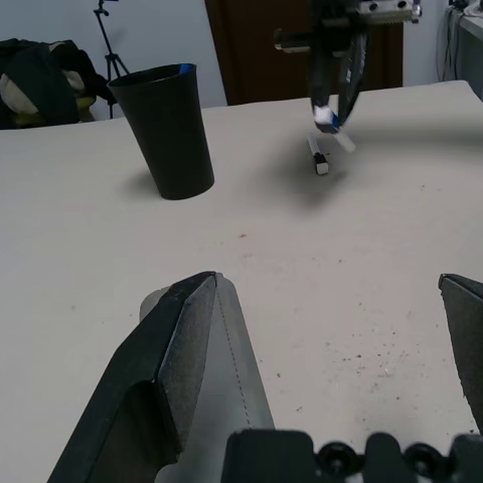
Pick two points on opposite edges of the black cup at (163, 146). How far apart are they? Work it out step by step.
Real size: about 13.2 cm
Edge pixels: (151, 68), (172, 198)
Size in pixels = sqrt((172 - 151)^2 + (198 - 68)^2) = 132 px
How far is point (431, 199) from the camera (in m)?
0.326
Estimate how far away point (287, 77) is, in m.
2.099
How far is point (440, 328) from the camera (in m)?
0.214
